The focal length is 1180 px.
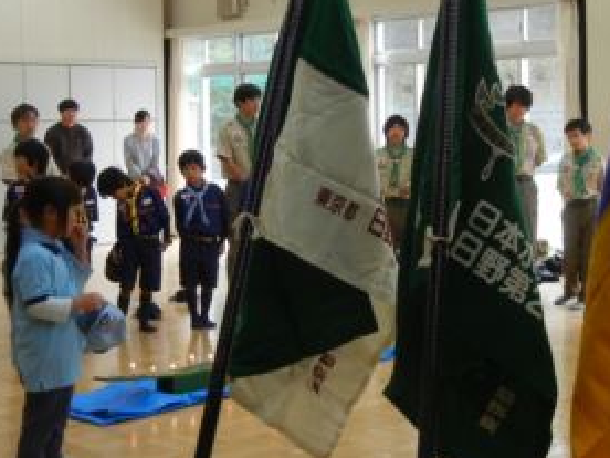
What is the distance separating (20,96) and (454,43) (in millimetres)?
12814

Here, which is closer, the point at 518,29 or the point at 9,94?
the point at 518,29

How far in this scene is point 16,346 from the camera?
13.7 ft

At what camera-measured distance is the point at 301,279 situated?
2.14 meters

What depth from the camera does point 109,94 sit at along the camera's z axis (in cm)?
1501

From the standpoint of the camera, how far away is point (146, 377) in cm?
620

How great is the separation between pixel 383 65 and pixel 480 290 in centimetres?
1159

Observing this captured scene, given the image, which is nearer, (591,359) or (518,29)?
(591,359)

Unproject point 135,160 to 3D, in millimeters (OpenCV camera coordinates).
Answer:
(-1438, -592, 10259)

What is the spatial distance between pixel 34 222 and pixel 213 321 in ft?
13.7

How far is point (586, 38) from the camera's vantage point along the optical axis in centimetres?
1075

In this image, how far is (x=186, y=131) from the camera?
51.6 feet

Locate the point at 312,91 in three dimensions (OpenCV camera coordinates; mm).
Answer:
(14, -246, 2116)

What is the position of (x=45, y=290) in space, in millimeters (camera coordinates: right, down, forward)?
(-879, 207, 4135)

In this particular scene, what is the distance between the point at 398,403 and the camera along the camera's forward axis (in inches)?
85.4

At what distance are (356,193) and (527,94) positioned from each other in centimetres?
635

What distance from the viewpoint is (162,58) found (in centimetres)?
1564

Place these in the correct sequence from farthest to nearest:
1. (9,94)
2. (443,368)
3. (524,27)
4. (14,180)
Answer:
(9,94) → (524,27) → (14,180) → (443,368)

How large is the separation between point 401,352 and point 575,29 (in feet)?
30.7

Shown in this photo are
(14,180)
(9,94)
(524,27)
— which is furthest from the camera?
(9,94)

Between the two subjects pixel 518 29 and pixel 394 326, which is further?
pixel 518 29

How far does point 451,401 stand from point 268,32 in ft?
41.9

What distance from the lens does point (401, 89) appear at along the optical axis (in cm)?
1339
